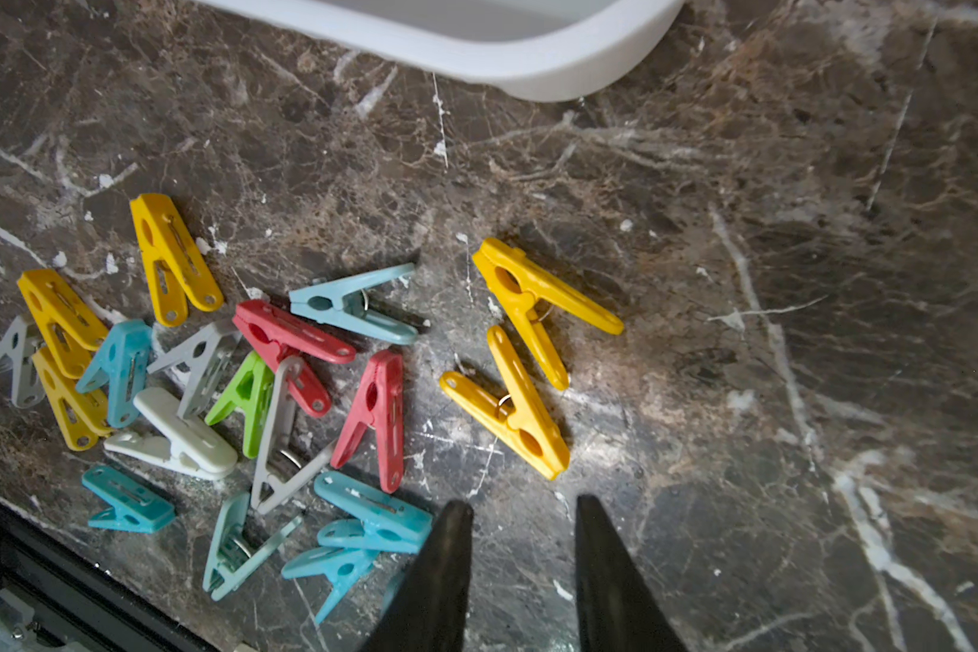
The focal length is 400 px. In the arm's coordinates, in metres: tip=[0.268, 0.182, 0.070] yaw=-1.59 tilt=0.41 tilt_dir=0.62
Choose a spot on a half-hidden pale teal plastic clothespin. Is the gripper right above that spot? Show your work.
Half-hidden pale teal plastic clothespin: at (116, 367)
Where the gripper would land: (564, 410)
Error right in the picture ≈ -0.224 m
Error up in the picture ≈ 0.001 m
Picture right, in the arm's axes = (cos(yaw), sin(yaw)) = (cos(-1.59), sin(-1.59)) = (-0.019, -1.000)
Picture up, in the arm's axes = (-sin(yaw), cos(yaw)) = (1.000, -0.019)
Move = error right · picture right + error up · picture up = -0.224 · (-0.019, -1.000) + 0.001 · (1.000, -0.019) = (0.005, 0.224) m
Target = tip + move = (0.268, 0.182) + (0.005, 0.224) = (0.273, 0.406) m
Length of the move = √(0.005² + 0.224²) = 0.224 m
Lined up (within 0.02 m)? 0.224 ≥ 0.02, so no
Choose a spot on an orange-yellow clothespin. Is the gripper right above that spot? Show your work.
Orange-yellow clothespin: at (520, 284)
Where the gripper would land: (564, 410)
Error right in the picture ≈ -0.014 m
Error up in the picture ≈ 0.047 m
Picture right, in the arm's axes = (cos(yaw), sin(yaw)) = (cos(-1.59), sin(-1.59)) = (-0.019, -1.000)
Picture up, in the arm's axes = (-sin(yaw), cos(yaw)) = (1.000, -0.019)
Move = error right · picture right + error up · picture up = -0.014 · (-0.019, -1.000) + 0.047 · (1.000, -0.019) = (0.047, 0.013) m
Target = tip + move = (0.268, 0.182) + (0.047, 0.013) = (0.315, 0.195) m
Length of the move = √(0.047² + 0.013²) = 0.049 m
Lined up (within 0.02 m)? 0.049 ≥ 0.02, so no
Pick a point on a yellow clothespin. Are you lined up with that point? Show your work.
Yellow clothespin: at (179, 278)
Where the gripper would land: (564, 410)
Error right in the picture ≈ -0.171 m
Error up in the picture ≈ 0.044 m
Picture right, in the arm's axes = (cos(yaw), sin(yaw)) = (cos(-1.59), sin(-1.59)) = (-0.019, -1.000)
Picture up, in the arm's axes = (-sin(yaw), cos(yaw)) = (1.000, -0.019)
Move = error right · picture right + error up · picture up = -0.171 · (-0.019, -1.000) + 0.044 · (1.000, -0.019) = (0.047, 0.170) m
Target = tip + move = (0.268, 0.182) + (0.047, 0.170) = (0.315, 0.352) m
Length of the move = √(0.047² + 0.170²) = 0.176 m
Lined up (within 0.02 m)? 0.176 ≥ 0.02, so no
